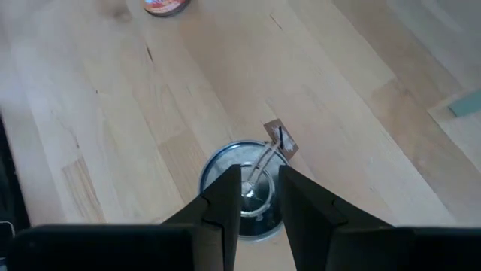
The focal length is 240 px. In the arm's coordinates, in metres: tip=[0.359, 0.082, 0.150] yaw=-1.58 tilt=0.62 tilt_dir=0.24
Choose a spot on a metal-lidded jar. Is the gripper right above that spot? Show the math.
Metal-lidded jar: at (261, 217)
Going straight down, the gripper lands at: (271, 183)
Gap right in the image ≈ -0.008 m
Gap up in the image ≈ -0.024 m
Image right, in the arm's axes = (cos(yaw), sin(yaw)) = (cos(-1.58), sin(-1.58)) = (-0.009, -1.000)
Image up, in the arm's axes = (-sin(yaw), cos(yaw)) = (1.000, -0.009)
Move = gap right × image right + gap up × image up = -0.008 × (-0.009, -1.000) + (-0.024) × (1.000, -0.009) = (-0.024, 0.008) m
Goal = tip + move = (0.359, 0.082) + (-0.024, 0.008) = (0.335, 0.090) m
Length of the move = √((-0.024)² + 0.008²) = 0.025 m
Lined up (within 0.02 m)? 0.025 ≥ 0.02, so no
